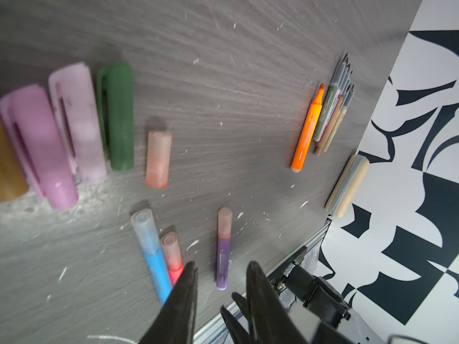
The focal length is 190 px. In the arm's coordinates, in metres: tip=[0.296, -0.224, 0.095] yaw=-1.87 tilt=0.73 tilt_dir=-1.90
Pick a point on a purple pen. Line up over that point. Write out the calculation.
Purple pen: pixel (223, 256)
Spot straight below the gripper: (146, 193)
Gap right in the image ~ 0.076 m
Gap up in the image ~ -0.123 m
Image right, in the arm's axes = (cos(yaw), sin(yaw)) = (cos(-1.87), sin(-1.87)) = (-0.295, -0.956)
Image up, in the arm's axes = (-sin(yaw), cos(yaw)) = (0.956, -0.295)
Move = gap right * image right + gap up * image up = 0.076 * (-0.295, -0.956) + (-0.123) * (0.956, -0.295) = (-0.140, -0.036) m
New position = tip + move = (0.296, -0.224) + (-0.140, -0.036) = (0.156, -0.260) m
Distance to move = sqrt((-0.140)**2 + (-0.036)**2) = 0.145 m
Lined up already (within 0.02 m)? 0.145 >= 0.02, so no
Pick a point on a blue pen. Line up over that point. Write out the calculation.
Blue pen: pixel (155, 260)
Spot straight below the gripper: (146, 193)
Gap right in the image ~ -0.007 m (as if seen from straight overhead; perspective puts the point's pixel right of the landing spot)
Gap up in the image ~ -0.056 m
Image right, in the arm's axes = (cos(yaw), sin(yaw)) = (cos(-1.87), sin(-1.87)) = (-0.295, -0.956)
Image up, in the arm's axes = (-sin(yaw), cos(yaw)) = (0.956, -0.295)
Move = gap right * image right + gap up * image up = -0.007 * (-0.295, -0.956) + (-0.056) * (0.956, -0.295) = (-0.051, 0.023) m
New position = tip + move = (0.296, -0.224) + (-0.051, 0.023) = (0.245, -0.201) m
Distance to move = sqrt((-0.051)**2 + 0.023**2) = 0.056 m
Lined up already (within 0.02 m)? 0.056 >= 0.02, so no
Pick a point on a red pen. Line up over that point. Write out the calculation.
Red pen: pixel (174, 264)
Spot straight below the gripper: (146, 193)
Gap right in the image ~ 0.010 m
Gap up in the image ~ -0.075 m
Image right, in the arm's axes = (cos(yaw), sin(yaw)) = (cos(-1.87), sin(-1.87)) = (-0.295, -0.956)
Image up, in the arm's axes = (-sin(yaw), cos(yaw)) = (0.956, -0.295)
Move = gap right * image right + gap up * image up = 0.010 * (-0.295, -0.956) + (-0.075) * (0.956, -0.295) = (-0.075, 0.013) m
New position = tip + move = (0.296, -0.224) + (-0.075, 0.013) = (0.221, -0.211) m
Distance to move = sqrt((-0.075)**2 + 0.013**2) = 0.076 m
Lined up already (within 0.02 m)? 0.076 >= 0.02, so no
